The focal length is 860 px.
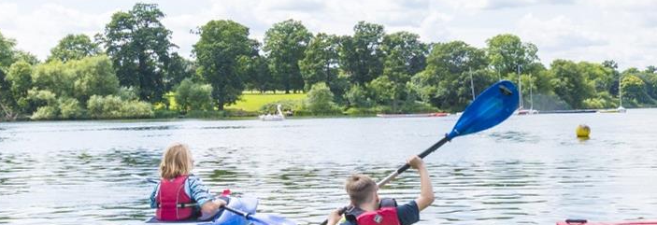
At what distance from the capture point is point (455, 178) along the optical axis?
16280mm

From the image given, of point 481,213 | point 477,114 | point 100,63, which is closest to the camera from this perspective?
point 477,114

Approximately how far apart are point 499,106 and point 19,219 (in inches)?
261

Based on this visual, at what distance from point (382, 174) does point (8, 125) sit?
51664 millimetres

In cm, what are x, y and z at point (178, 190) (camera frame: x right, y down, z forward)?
(-147, 79, 893)

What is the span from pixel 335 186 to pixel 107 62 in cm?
7091

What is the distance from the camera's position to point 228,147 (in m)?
31.1

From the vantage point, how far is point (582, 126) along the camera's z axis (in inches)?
1315

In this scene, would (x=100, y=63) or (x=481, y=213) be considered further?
(x=100, y=63)

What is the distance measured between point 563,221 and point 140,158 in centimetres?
1791

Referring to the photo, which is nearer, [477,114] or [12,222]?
[477,114]

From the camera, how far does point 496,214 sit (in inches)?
435

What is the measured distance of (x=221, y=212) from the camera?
9.30 metres

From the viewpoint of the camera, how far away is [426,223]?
1043 centimetres

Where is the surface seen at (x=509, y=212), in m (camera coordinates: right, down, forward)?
(2.41, 1.33, 11.20)

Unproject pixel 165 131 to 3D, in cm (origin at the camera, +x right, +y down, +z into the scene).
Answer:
(-876, 103, 4937)

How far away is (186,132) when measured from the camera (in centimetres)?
4851

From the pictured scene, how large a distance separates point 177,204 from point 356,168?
1128 cm

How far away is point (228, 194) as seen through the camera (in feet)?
33.5

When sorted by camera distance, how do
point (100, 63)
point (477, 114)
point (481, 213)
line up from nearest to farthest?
1. point (477, 114)
2. point (481, 213)
3. point (100, 63)

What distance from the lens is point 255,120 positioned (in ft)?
241

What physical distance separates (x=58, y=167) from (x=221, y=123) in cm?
4635
